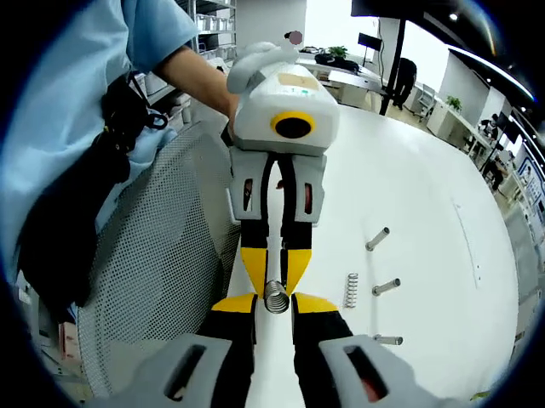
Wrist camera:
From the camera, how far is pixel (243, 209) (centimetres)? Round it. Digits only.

14

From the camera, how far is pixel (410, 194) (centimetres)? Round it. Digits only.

34

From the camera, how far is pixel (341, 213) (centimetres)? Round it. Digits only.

31

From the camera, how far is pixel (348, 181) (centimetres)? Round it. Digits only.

36

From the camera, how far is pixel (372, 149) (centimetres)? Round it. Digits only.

44

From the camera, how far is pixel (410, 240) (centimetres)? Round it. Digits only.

27

